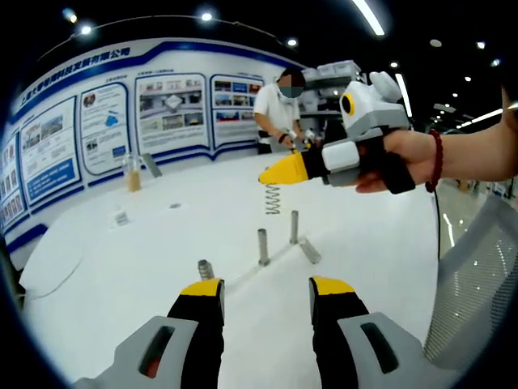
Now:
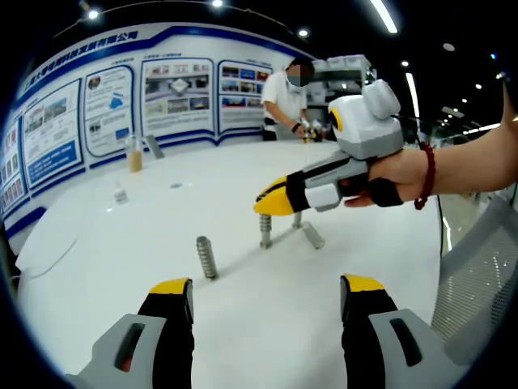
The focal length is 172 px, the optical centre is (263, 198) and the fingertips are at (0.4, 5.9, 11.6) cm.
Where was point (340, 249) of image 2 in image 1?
[336, 261]
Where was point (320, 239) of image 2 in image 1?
[317, 253]
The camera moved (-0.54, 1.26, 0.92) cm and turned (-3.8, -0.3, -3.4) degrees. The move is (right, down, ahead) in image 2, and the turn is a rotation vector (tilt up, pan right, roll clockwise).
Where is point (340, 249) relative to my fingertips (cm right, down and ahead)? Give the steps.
Match in image 1: (336, 261)
Lens distortion: too large to triangulate
Depth by eye ≈ 22.4 cm
Right of the camera ≈ 11.2 cm
Down from the camera ≈ 7.3 cm
Offset = (right, down, depth) − fingertips = (11.2, 7.3, 22.4) − (0.4, 5.9, 11.6) = (10.8, 1.4, 10.8) cm
Between the fingers? no
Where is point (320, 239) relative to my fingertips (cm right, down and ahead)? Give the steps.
Match in image 1: (317, 253)
Lens distortion: small
Without the rotation = (317, 253) rotated by (3.8, 0.3, 3.4) degrees = (314, 244)
Disparity in x = 314 − 320 = -6 px, too small to triangulate
Depth by eye ≈ 23.5 cm
Right of the camera ≈ 8.3 cm
Down from the camera ≈ 5.9 cm
Offset = (right, down, depth) − fingertips = (8.3, 5.9, 23.5) − (0.4, 5.9, 11.6) = (7.9, 0.0, 11.9) cm
Between the fingers? no
